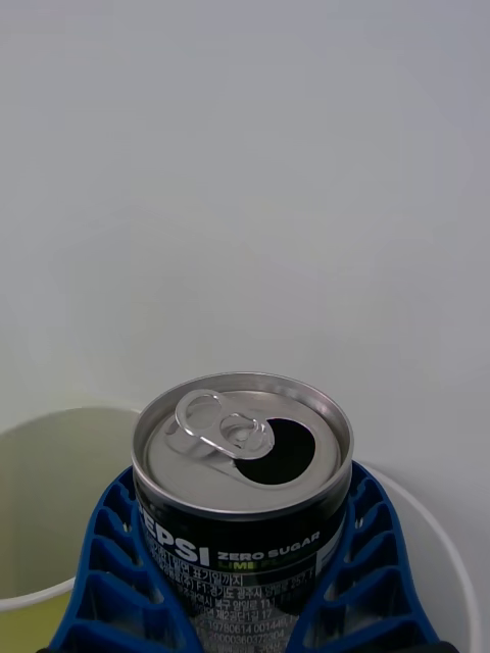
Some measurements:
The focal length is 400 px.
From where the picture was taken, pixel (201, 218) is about 29.2 cm away.
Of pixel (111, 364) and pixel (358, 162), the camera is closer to pixel (358, 162).
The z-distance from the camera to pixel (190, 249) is 30.5 cm.
